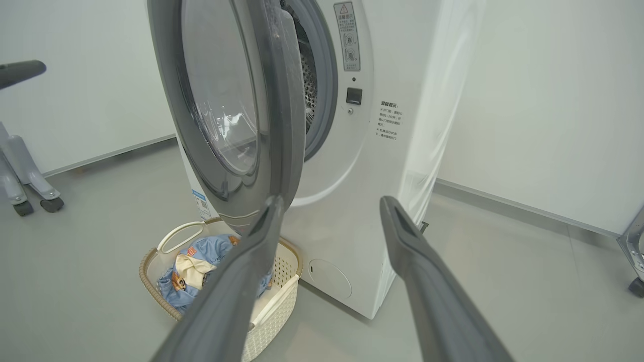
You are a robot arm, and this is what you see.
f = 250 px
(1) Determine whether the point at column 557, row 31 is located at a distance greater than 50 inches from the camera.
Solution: No.
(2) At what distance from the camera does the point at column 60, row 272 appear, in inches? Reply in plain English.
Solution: The estimated depth of the point at column 60, row 272 from the camera is 24.5 inches.
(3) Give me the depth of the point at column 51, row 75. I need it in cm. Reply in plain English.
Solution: In camera coordinates, the point at column 51, row 75 has a depth of 79.3 centimetres.
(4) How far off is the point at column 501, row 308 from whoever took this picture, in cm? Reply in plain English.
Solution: The point at column 501, row 308 sits 57.3 centimetres from the camera.
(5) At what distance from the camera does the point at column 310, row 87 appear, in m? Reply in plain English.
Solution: Along the camera's viewing axis, the point at column 310, row 87 is 0.374 metres out.
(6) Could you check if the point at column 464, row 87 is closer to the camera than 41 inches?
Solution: Yes.
